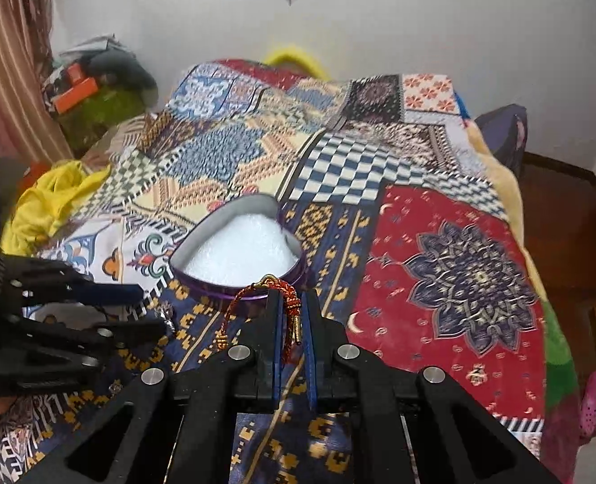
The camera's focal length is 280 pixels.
In this image, the depth of the point at (447, 107) is roughly 19 in.
Subtracting the depth of the point at (379, 234) from that of the point at (462, 153) gives 6 in.
From the lens, the point at (461, 112) is about 19 in away.
In camera coordinates, the point at (350, 218) has a depth of 9 in.
The distance from the camera to the point at (338, 133) is 14 in.
